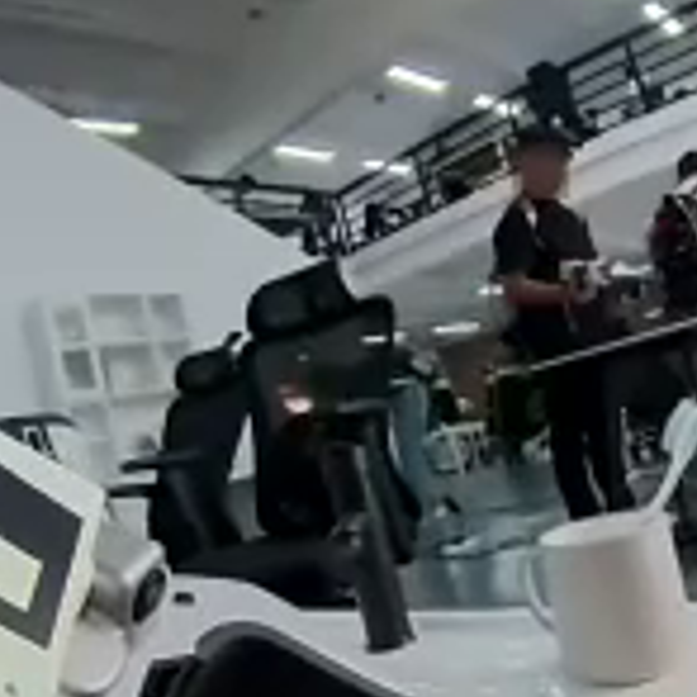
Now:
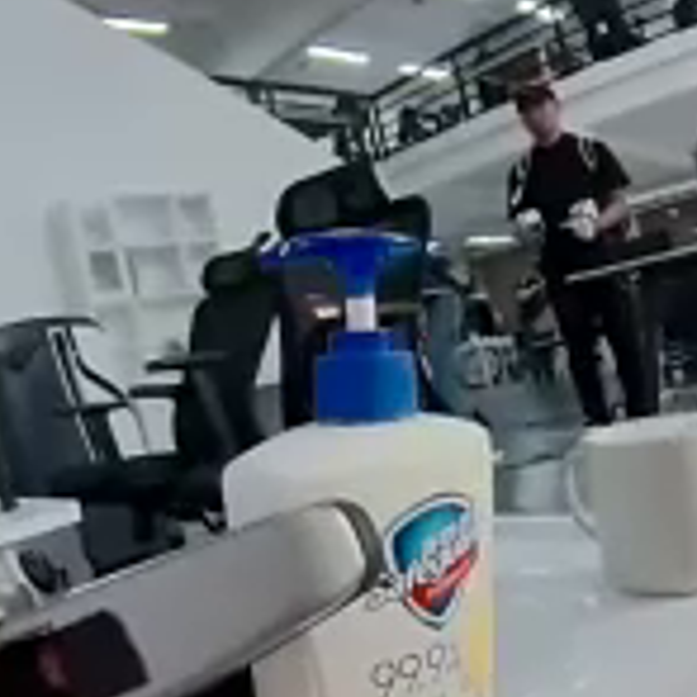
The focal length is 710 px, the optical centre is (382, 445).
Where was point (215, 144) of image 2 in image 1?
[185, 243]
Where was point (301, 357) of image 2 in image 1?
[274, 451]
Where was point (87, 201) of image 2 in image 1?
[61, 300]
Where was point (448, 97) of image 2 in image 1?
[411, 192]
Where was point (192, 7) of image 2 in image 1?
[160, 109]
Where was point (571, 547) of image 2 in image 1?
[533, 640]
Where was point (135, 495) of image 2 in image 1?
hidden
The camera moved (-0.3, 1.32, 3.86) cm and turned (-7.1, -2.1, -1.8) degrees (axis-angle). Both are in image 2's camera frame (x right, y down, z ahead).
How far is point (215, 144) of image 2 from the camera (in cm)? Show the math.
Match in image 1: (185, 243)
Lens distortion: too large to triangulate
Depth by eye: about 455.0 cm
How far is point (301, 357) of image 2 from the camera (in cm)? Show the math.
Match in image 1: (274, 451)
Lens distortion: small
Without the rotation = (274, 451) rotated by (7.1, 2.1, 1.8) degrees = (301, 360)
Disparity in y = 360 - 357 = 3 px, too small to triangulate
Depth by eye: about 195.0 cm
